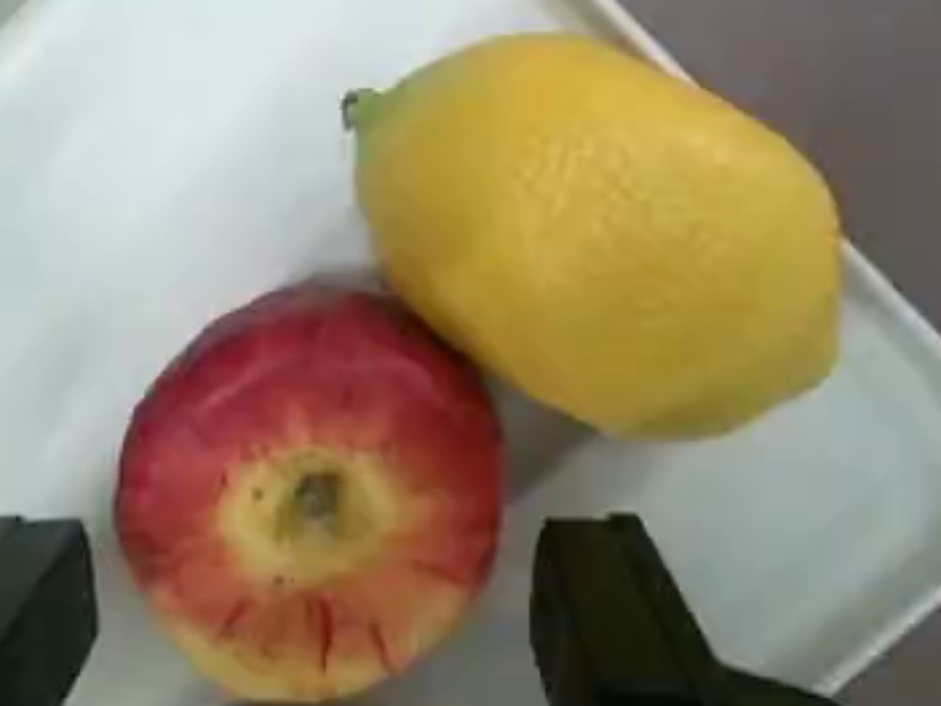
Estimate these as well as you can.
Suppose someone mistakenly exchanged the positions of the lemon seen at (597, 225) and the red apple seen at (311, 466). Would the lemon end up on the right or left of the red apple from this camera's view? Left
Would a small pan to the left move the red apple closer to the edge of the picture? No
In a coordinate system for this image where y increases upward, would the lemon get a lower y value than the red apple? No
